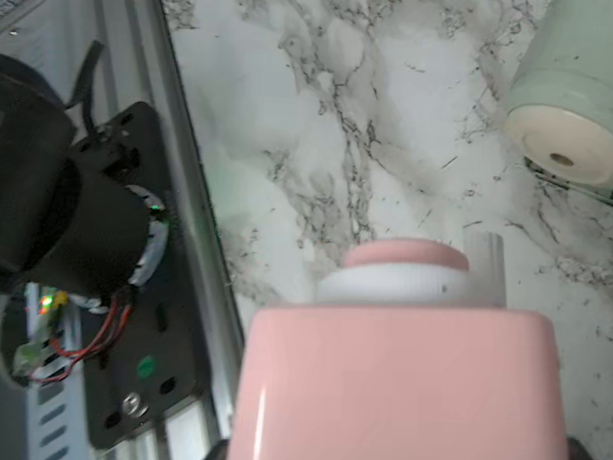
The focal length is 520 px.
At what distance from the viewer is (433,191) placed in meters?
0.265

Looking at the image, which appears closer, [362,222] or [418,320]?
[418,320]

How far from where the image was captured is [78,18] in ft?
1.586

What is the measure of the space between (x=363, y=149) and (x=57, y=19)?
35.0cm

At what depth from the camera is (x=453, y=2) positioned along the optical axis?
29.6 cm

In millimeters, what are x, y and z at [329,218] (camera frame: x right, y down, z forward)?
(15, -7, 290)

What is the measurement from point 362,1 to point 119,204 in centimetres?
18.7

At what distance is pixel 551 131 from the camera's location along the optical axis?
0.165m

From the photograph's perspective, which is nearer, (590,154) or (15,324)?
(590,154)

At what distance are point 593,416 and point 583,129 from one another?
0.112 meters

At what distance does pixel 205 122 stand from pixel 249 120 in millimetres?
36

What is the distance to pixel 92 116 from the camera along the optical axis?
1.340 feet

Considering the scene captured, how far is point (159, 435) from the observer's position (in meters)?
0.299

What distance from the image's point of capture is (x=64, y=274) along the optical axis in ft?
0.964

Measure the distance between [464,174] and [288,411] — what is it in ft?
0.667

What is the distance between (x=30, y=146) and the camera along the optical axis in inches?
9.45

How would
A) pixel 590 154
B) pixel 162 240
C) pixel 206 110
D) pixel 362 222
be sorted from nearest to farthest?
1. pixel 590 154
2. pixel 362 222
3. pixel 162 240
4. pixel 206 110

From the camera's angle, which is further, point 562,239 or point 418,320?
point 562,239

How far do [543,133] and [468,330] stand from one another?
0.383ft

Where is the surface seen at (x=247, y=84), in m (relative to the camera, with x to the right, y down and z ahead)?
(-0.037, -0.093, 0.357)

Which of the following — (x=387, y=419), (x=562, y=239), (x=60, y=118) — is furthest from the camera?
(x=60, y=118)

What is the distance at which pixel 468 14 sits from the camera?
289mm

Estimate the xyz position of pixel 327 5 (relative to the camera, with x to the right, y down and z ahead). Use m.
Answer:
(0.016, -0.143, 0.346)
